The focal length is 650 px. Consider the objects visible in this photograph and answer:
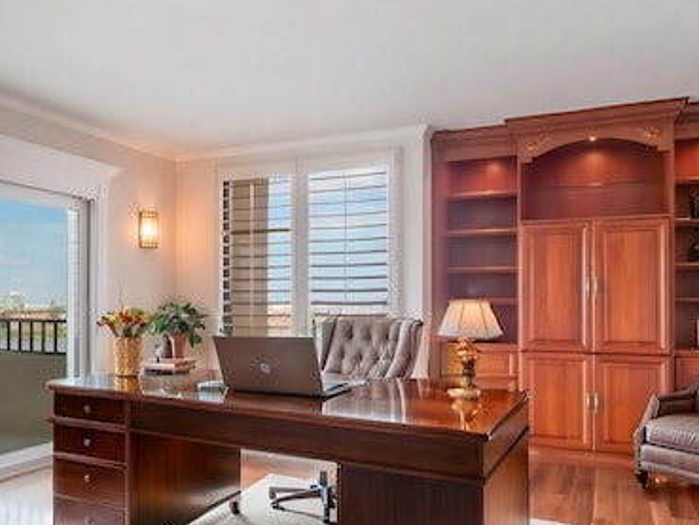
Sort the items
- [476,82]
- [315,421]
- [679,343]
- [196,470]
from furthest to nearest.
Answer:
[679,343], [476,82], [196,470], [315,421]

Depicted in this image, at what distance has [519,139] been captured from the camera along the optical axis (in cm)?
525

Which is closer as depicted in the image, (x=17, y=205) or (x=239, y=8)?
(x=239, y=8)

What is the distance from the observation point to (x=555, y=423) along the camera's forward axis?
5020 millimetres

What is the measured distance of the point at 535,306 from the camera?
16.8 ft

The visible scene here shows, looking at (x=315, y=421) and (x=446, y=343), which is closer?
(x=315, y=421)

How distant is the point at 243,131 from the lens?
5164 millimetres

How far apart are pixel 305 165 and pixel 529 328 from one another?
2.22m

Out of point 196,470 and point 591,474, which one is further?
point 591,474

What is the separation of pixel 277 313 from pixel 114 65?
2.60 meters

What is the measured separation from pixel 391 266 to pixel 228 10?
2.67m

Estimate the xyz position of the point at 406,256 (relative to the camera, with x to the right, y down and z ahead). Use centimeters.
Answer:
(43, -4, 522)

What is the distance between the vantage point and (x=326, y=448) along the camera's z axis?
6.83 ft

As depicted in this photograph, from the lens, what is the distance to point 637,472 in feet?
14.0

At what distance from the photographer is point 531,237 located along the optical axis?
5162mm

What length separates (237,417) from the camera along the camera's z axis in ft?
7.36

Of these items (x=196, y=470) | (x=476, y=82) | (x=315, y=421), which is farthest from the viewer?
(x=476, y=82)

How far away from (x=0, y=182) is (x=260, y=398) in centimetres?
287

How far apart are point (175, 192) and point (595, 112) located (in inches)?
138

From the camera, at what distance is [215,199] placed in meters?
5.77

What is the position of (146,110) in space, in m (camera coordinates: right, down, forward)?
(-1.45, -1.08, 4.50)

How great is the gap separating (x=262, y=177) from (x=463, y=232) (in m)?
1.76

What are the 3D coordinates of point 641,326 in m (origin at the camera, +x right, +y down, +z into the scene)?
(2.04, 0.47, 4.88)
